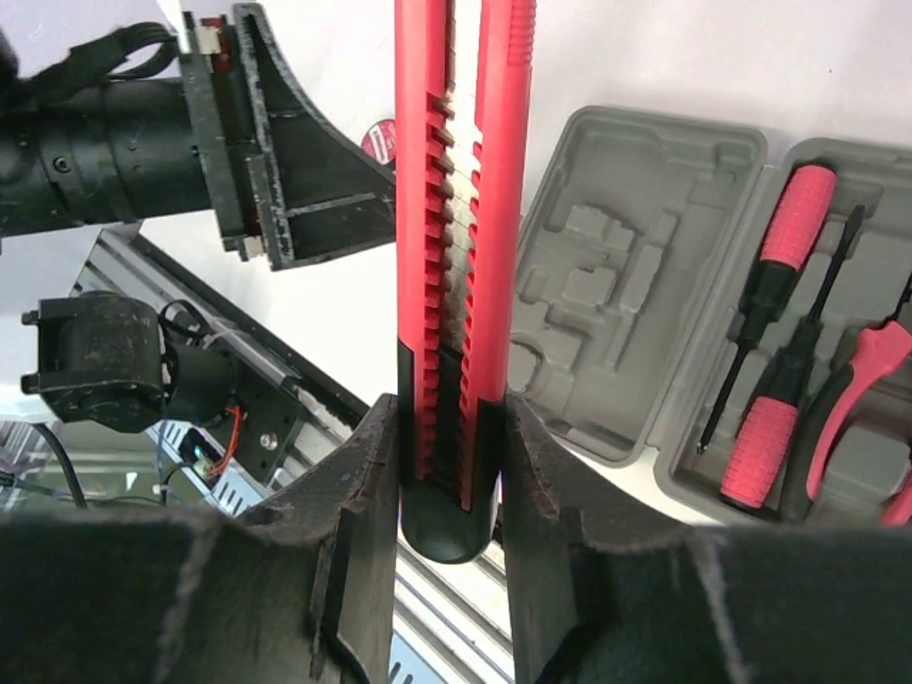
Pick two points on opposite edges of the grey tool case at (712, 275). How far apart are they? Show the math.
Actual size: about 20.7 cm
Edge pixels: (681, 502), (734, 126)
Apparent size = sqrt((734 - 681)^2 + (502 - 126)^2) = 380 px
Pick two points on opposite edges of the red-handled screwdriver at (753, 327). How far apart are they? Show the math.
Actual size: about 15.8 cm
Edge pixels: (703, 452), (820, 166)
Apparent size = sqrt((820 - 703)^2 + (452 - 166)^2) = 309 px
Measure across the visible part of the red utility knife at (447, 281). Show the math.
Actual size: about 2.3 cm
Edge pixels: (398, 281), (513, 281)
Apparent size = 513 - 398 = 115 px
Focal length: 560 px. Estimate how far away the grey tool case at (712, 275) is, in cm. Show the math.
Depth = focal length * actual size / apparent size = 560 * 20.7 / 380 = 30.5 cm
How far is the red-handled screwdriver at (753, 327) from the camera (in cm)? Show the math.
Depth = focal length * actual size / apparent size = 560 * 15.8 / 309 = 28.6 cm
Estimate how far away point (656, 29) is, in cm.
36.9
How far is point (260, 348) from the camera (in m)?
0.479
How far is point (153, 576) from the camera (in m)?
0.032
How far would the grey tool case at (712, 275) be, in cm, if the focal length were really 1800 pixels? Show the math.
Depth = focal length * actual size / apparent size = 1800 * 20.7 / 380 = 98.1 cm
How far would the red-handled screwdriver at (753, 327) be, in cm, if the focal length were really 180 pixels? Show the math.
Depth = focal length * actual size / apparent size = 180 * 15.8 / 309 = 9.2 cm
